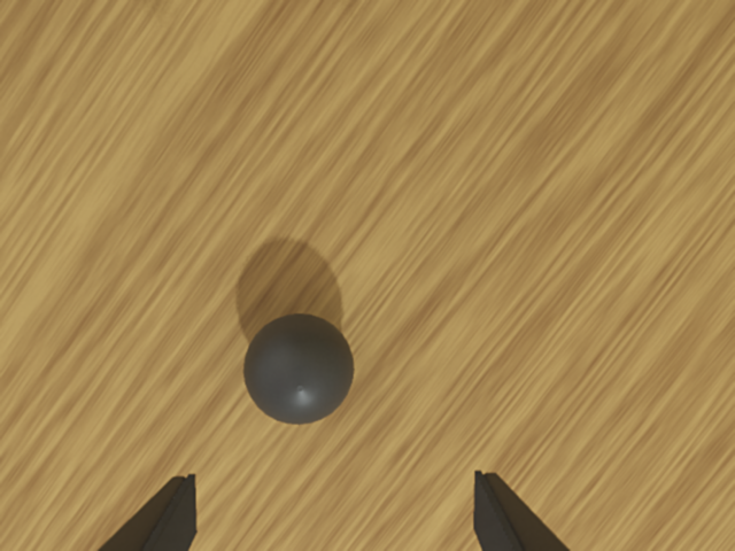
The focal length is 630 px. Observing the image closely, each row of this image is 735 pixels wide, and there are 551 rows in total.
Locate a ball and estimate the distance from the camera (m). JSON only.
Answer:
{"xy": [299, 369], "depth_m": 0.207}

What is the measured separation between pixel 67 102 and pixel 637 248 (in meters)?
0.223

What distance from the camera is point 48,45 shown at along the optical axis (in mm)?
215

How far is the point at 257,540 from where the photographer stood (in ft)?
0.851

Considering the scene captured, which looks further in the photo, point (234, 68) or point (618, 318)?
point (618, 318)

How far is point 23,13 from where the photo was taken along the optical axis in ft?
0.697

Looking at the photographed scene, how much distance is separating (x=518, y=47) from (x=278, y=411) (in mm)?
159

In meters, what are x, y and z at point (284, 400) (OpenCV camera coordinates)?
(-0.028, 0.041, 0.209)

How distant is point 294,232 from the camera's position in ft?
0.779

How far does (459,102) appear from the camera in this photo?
0.773ft

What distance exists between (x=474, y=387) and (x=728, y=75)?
0.520ft

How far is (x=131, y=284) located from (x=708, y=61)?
237 millimetres

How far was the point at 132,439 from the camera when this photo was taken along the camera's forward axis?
0.804 ft

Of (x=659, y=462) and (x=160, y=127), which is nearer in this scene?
(x=160, y=127)

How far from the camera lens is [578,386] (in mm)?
264

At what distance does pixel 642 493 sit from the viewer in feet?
0.911

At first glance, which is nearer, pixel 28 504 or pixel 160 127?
pixel 160 127

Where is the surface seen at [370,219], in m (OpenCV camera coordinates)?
(0.001, -0.021, 0.240)
